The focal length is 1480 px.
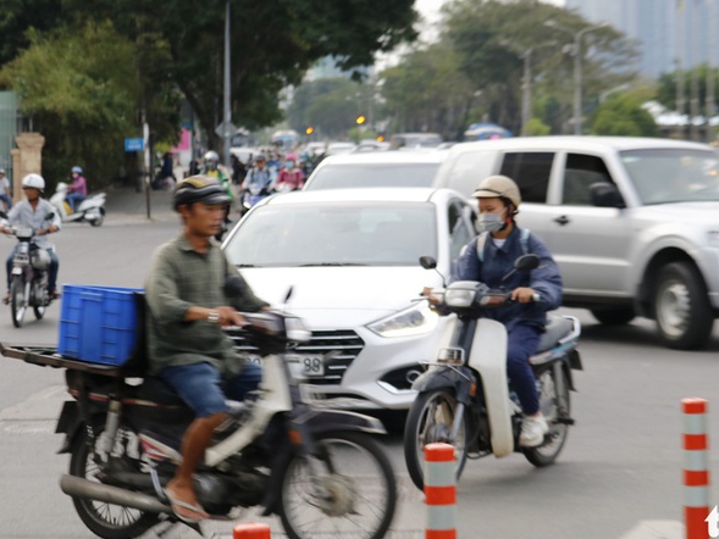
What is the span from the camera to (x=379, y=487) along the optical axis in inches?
232

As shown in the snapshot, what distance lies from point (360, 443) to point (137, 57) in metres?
47.4

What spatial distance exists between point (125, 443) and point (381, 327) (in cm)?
273

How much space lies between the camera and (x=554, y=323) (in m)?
8.30

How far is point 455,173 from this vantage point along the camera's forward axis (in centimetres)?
1563

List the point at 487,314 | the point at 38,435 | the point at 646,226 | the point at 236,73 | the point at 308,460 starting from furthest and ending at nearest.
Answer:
the point at 236,73 → the point at 646,226 → the point at 38,435 → the point at 487,314 → the point at 308,460

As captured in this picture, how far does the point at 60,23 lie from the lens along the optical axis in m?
53.8

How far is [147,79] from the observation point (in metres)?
52.6

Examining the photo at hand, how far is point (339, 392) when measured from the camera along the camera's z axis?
348 inches

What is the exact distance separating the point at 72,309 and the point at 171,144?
57.5 m

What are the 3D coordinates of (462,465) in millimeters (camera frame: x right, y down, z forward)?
(510, 975, 7375)

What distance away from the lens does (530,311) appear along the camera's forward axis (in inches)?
311

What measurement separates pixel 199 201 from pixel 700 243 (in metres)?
7.73

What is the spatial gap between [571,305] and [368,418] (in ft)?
29.1

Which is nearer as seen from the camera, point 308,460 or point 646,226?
point 308,460

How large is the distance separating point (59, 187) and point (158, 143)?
22428 millimetres

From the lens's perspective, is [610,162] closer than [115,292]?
No

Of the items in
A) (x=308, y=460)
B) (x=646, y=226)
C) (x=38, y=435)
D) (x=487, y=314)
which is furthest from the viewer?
(x=646, y=226)

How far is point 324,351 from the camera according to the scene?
8.86 meters

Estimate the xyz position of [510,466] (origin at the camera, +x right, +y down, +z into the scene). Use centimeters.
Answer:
(85, 111, 833)

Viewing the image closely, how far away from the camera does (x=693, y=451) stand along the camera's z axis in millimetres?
5051

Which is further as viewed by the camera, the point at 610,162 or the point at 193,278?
the point at 610,162

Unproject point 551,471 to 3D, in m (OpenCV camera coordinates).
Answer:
(1.05, 1.11, 8.13)
